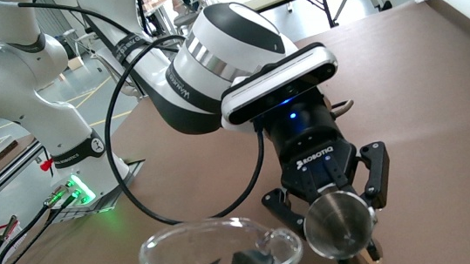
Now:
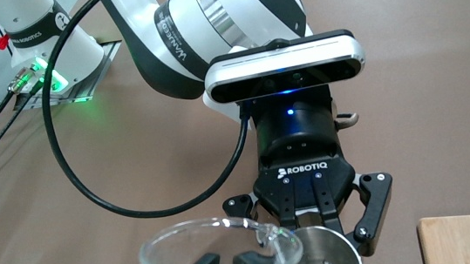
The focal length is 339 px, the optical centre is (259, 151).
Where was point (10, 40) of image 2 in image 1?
[53, 162]
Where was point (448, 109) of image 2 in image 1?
[429, 183]
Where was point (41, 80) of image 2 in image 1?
[72, 195]
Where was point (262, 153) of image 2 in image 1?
moved
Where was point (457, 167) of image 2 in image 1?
[444, 232]
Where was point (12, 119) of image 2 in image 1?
[39, 233]
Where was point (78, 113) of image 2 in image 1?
[101, 222]
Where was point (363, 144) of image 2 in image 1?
hidden
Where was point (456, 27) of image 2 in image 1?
[427, 118]
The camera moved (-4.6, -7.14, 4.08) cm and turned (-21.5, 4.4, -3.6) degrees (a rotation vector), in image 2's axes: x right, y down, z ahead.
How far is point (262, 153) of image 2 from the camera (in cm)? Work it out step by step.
Same point in image 1: it moved, so can't triangulate
Depth by eye: about 25.8 cm
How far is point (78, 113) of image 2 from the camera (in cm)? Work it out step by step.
Same point in image 1: (101, 222)
Lens distortion: small
Corrected for the turn = (101, 222) rotated by (21.5, -4.4, 3.6) degrees = (68, 82)
Parallax in y = 82 - 113 = -31 px
Pixels from centre = 82 - 151 = -69 px
Depth = (focal length * move down - pixels from centre * move ahead) / parallax = (339 * (-7.14) - (-69) * 4.08) / (-31) = (-2420.46 - (-281.52)) / (-31) = -2138.94 / (-31) = 69.0 cm
